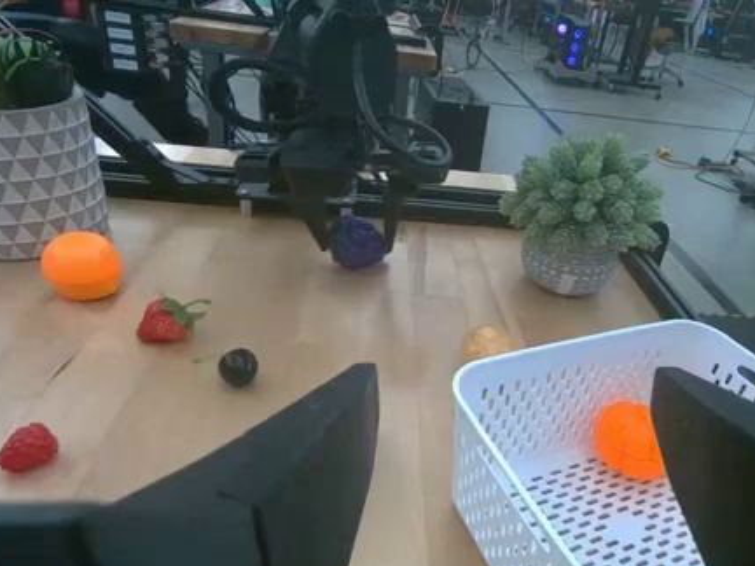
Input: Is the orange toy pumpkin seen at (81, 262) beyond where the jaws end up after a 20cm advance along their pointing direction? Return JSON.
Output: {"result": true}
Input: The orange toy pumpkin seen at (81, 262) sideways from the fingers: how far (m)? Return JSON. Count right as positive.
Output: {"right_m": -0.299}
